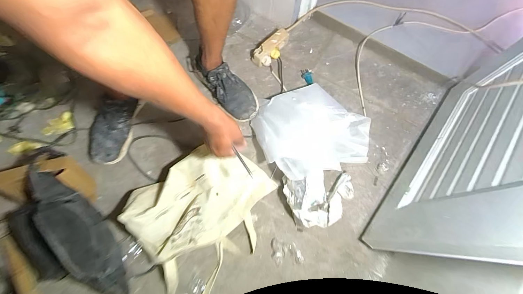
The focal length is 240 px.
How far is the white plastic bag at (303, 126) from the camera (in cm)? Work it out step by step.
Edges: (250, 123), (370, 123)
Real size: about 37.0 cm
Size in pixels = 370 - 250 = 120 px
Depth = focal length * real size / size in pixels = 240 * 37.0 / 120 = 74.0 cm
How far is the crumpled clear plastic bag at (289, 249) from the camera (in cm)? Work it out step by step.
Edges: (271, 256), (303, 256)
Real size: about 8.7 cm
Size in pixels = 303 - 271 = 32 px
Depth = focal length * real size / size in pixels = 240 * 8.7 / 32 = 65.2 cm
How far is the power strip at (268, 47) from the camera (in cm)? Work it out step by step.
Edges: (285, 29), (255, 64)
Real size: about 16.5 cm
Size in pixels = sqrt((285 - 255)^2 + (64 - 29)^2) = 46 px
Depth = focal length * real size / size in pixels = 240 * 16.5 / 46 = 86.1 cm
